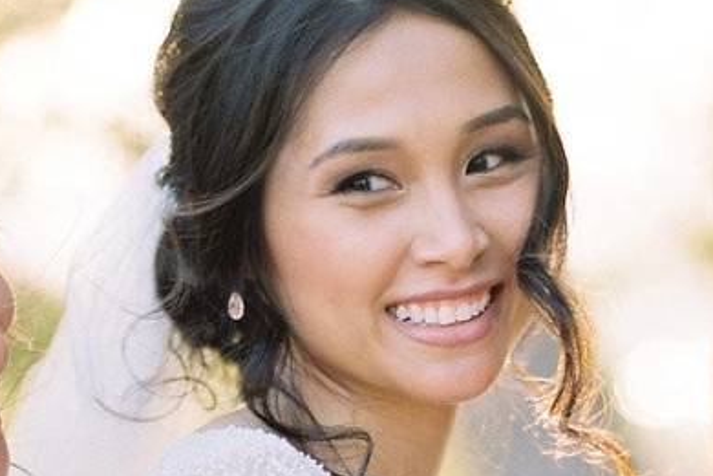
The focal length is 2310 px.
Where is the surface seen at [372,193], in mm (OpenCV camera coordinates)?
(25, -71, 3674)

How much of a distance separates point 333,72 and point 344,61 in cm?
2

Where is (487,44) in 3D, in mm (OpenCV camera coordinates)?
(213, -314, 3769)

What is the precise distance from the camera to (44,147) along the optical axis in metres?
8.31

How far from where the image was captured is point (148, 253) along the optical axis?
401 cm

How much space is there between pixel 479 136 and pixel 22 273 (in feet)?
10.6

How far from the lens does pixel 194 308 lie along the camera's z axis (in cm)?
390

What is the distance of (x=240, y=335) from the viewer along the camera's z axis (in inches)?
153

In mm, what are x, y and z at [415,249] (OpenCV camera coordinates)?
(93, 19, 3635)

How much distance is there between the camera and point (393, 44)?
12.1 feet

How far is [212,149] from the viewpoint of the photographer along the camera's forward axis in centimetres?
374

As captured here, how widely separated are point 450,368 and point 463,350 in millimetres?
36

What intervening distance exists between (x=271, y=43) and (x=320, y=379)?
58cm

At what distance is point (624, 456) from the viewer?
4.03 metres

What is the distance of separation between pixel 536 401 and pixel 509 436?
2.44 metres

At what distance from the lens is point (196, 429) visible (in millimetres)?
3886

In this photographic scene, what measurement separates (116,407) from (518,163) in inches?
33.4

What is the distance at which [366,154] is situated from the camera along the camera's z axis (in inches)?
143
